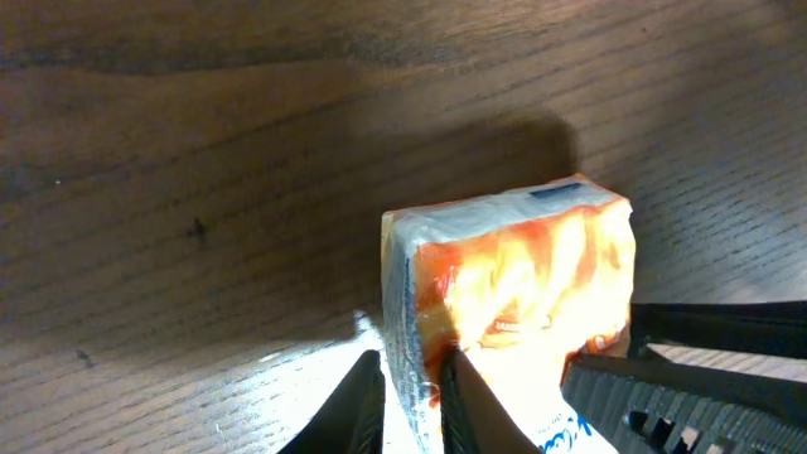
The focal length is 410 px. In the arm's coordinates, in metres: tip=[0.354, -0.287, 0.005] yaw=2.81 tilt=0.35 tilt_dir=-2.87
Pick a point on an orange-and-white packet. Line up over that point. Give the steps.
Orange-and-white packet: at (517, 278)
Spot straight below the gripper: (402, 372)
Gap right in the picture: about 0.022 m
Gap up in the picture: about 0.026 m
Picture right, in the arm's axes = (cos(yaw), sin(yaw)) = (cos(2.81), sin(2.81)) = (-0.946, 0.326)
Picture up, in the arm's axes = (-sin(yaw), cos(yaw)) = (-0.326, -0.946)
Move = gap right * picture right + gap up * picture up = 0.022 * (-0.946, 0.326) + 0.026 * (-0.326, -0.946) = (-0.029, -0.017) m
New position = tip + move = (0.354, -0.287) + (-0.029, -0.017) = (0.325, -0.304) m
Length of the move = sqrt((-0.029)^2 + (-0.017)^2) = 0.034 m
Already lined up (within 0.02 m)? 0.034 >= 0.02, so no
